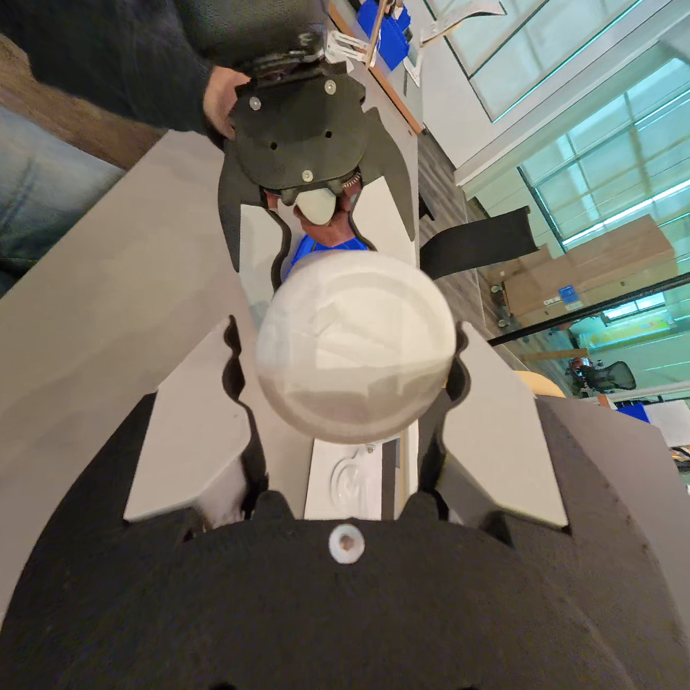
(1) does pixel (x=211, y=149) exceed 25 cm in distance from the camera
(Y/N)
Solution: Y
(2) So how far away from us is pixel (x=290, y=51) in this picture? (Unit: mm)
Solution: roughly 99 mm
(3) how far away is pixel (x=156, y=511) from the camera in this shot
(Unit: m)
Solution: roughly 0.058 m
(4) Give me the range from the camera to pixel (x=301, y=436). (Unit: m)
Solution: roughly 0.472 m
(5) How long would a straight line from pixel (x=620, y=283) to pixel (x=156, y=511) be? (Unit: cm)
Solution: roughly 422.1 cm
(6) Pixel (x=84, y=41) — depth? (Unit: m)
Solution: roughly 0.214 m
